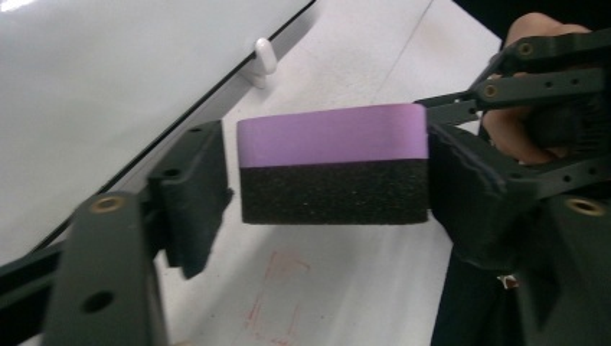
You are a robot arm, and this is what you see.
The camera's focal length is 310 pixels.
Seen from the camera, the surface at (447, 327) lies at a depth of 20.4 cm.
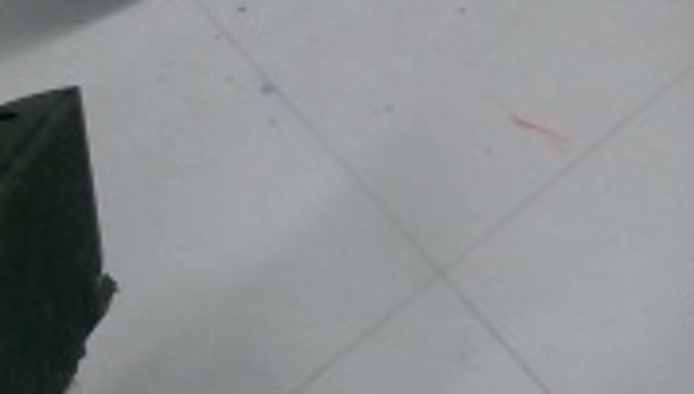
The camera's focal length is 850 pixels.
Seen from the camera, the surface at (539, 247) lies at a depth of 16.7 cm.
